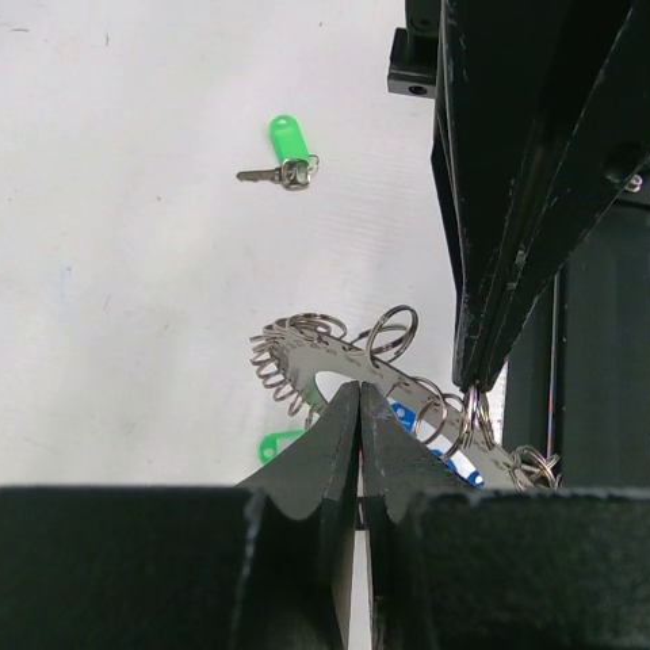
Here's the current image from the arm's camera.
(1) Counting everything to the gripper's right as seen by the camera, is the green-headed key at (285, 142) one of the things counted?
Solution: no
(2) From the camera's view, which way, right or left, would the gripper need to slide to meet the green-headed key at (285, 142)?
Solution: left
